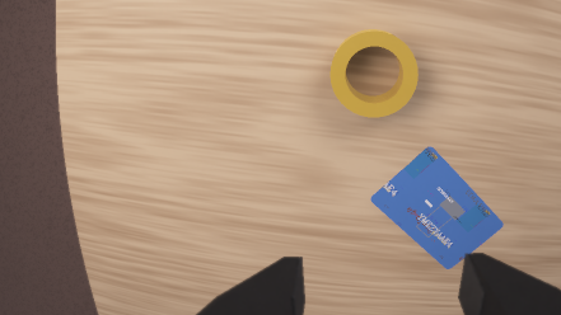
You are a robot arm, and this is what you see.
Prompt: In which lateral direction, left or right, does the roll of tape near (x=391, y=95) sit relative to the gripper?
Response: right

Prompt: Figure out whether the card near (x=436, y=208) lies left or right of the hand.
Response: right

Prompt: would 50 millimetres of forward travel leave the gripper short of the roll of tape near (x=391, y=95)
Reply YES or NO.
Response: YES

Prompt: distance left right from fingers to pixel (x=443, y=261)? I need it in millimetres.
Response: right: 60

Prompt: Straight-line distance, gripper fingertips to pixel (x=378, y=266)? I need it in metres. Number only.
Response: 0.181

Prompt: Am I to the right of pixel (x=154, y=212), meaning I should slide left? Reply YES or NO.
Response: YES

